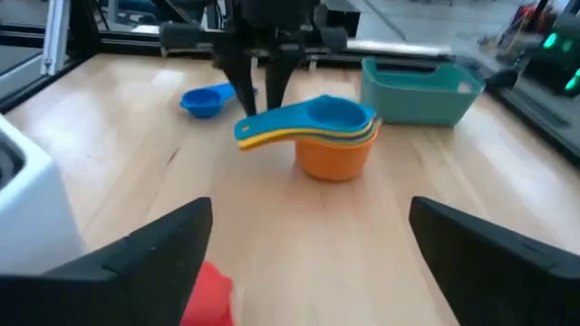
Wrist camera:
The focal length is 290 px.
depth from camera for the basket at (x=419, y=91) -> That's 0.373 m.
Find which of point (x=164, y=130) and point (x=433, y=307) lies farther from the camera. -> That's point (x=164, y=130).
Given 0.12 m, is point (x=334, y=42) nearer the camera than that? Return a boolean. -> false
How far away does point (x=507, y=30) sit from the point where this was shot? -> Looks like 3.708 m.
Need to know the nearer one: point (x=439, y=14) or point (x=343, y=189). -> Point (x=343, y=189) is closer to the camera.
